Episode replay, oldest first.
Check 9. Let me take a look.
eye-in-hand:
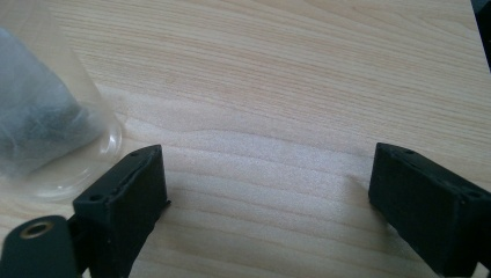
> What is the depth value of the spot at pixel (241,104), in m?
0.123
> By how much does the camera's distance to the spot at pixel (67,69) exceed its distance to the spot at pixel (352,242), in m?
0.040
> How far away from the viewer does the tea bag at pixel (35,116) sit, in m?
0.088
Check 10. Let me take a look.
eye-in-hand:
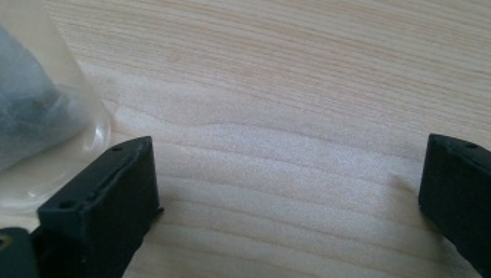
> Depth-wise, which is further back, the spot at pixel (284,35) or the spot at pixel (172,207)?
spot at pixel (284,35)
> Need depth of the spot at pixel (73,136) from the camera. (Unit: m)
0.112
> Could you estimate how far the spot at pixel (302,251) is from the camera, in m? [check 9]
0.091
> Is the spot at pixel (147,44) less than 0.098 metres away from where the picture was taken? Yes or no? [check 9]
no
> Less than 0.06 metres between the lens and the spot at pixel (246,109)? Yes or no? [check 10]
no
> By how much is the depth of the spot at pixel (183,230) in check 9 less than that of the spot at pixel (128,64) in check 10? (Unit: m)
0.034
